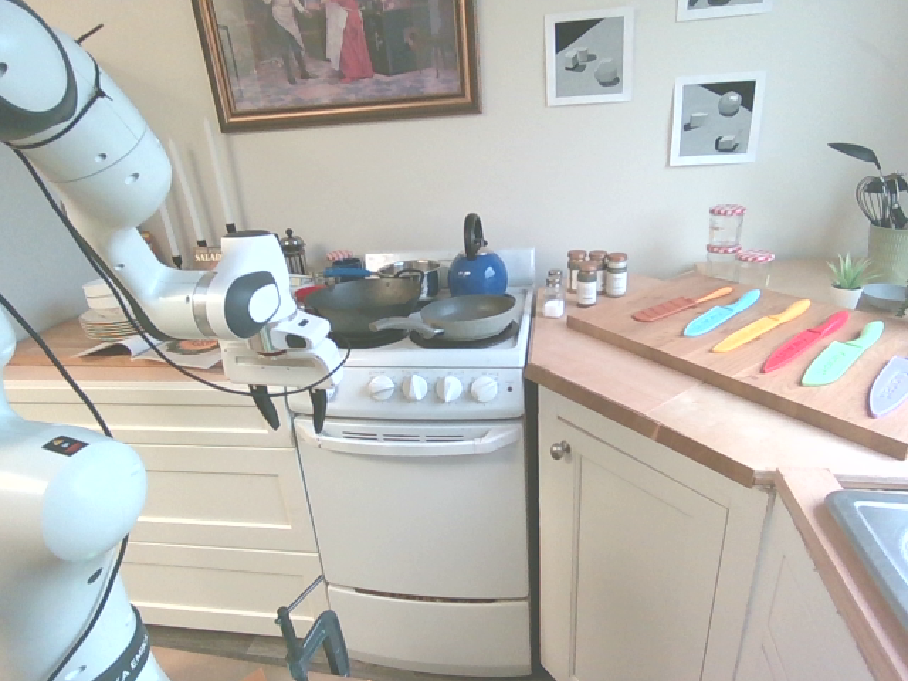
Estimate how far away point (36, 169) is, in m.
0.514
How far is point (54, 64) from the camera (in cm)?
39.4
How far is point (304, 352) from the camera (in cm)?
84.8
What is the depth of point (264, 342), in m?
0.838
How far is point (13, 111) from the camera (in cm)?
37.4
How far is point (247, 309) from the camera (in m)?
0.726
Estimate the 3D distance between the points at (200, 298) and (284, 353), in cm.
18.2
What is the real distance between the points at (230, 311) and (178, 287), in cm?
8.4
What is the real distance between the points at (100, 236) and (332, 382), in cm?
37.9
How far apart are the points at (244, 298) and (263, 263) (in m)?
0.081
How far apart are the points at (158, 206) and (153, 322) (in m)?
0.217
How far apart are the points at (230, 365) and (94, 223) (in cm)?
37.1
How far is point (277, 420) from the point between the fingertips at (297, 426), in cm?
4.0
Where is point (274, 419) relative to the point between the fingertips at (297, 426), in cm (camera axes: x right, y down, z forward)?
-4.0, -1.2, 0.1
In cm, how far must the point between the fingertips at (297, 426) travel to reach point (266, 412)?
5.8
